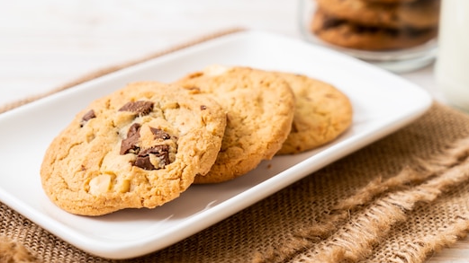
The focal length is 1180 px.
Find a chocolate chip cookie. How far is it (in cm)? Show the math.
Pixel: (132, 150)
Edges: (42, 186), (224, 112)
Size in the image = √((224 - 42)² + (186 - 112)²) = 196 px
True size ≈ 7.8 cm
Distance from the camera = focal length × true size / size in the image = 1180 × 7.8 / 196 = 47.0 cm
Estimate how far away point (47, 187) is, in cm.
46.7
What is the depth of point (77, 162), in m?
0.469
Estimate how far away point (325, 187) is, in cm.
50.7
